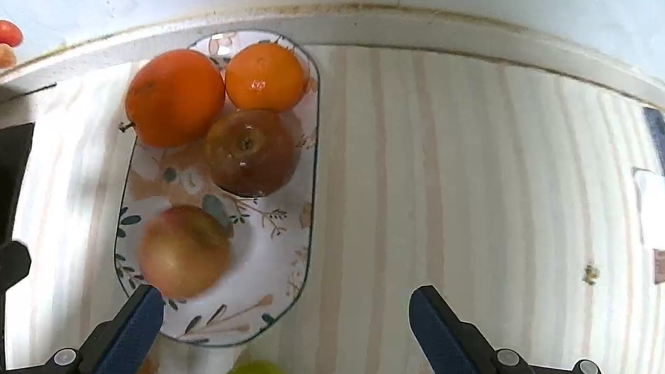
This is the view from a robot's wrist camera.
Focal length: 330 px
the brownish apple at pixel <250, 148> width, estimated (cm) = 6.2
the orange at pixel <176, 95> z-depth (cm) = 21.9
